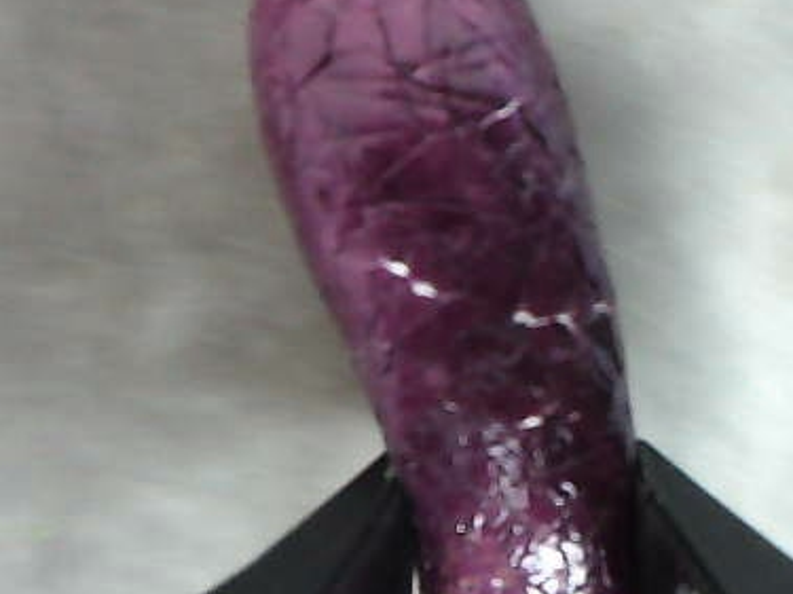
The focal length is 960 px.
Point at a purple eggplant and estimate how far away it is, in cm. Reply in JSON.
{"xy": [417, 132], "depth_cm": 9.9}
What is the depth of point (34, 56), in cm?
13.7
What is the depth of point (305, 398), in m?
0.148
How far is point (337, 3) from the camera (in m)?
0.099
